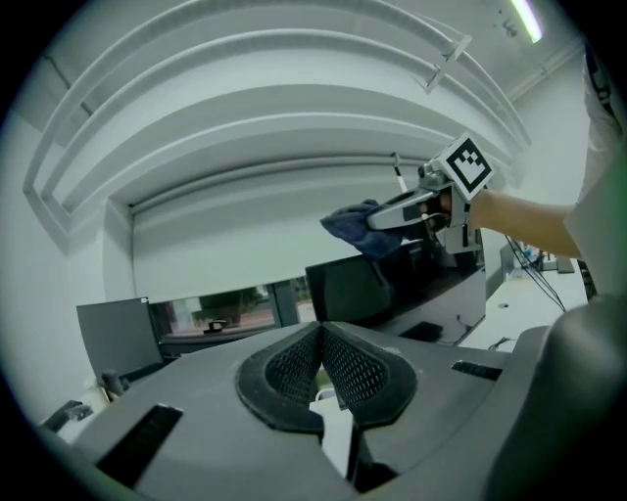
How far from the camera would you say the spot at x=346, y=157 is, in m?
Roughly 0.759 m from the viewpoint.

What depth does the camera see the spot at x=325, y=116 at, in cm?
It's 57.2 cm away.

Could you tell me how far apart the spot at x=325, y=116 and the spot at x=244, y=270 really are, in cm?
Roughly 84.0 cm.

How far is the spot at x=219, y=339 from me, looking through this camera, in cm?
It's about 64.2 cm away.

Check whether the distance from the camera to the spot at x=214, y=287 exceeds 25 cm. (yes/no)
yes

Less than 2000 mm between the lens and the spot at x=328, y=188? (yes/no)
yes

